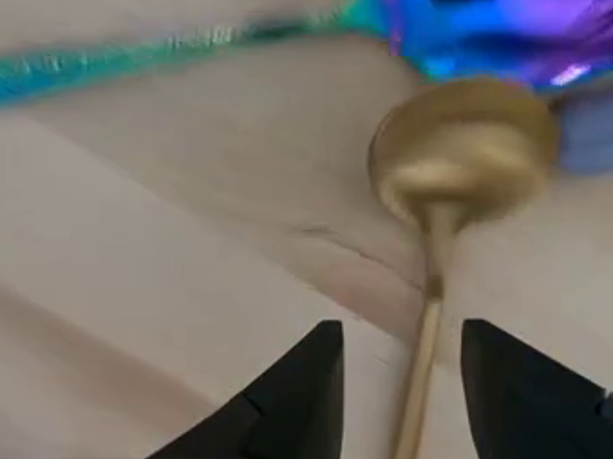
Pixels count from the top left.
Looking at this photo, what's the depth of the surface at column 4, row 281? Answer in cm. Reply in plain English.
14.6 cm.
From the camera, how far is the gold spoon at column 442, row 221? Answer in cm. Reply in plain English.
The camera is 12.6 cm from the gold spoon at column 442, row 221.
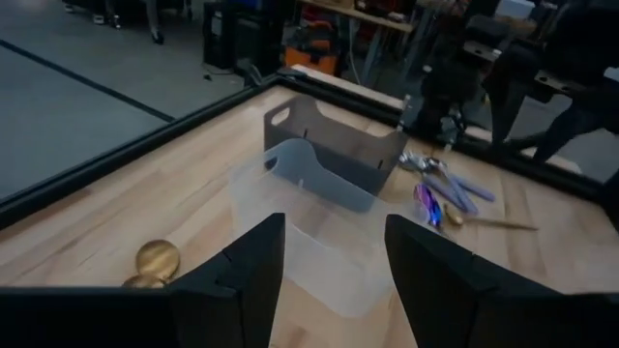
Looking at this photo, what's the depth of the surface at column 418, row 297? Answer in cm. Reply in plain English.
8.1 cm.
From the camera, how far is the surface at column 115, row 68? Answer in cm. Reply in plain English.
The camera is 259.6 cm from the surface at column 115, row 68.
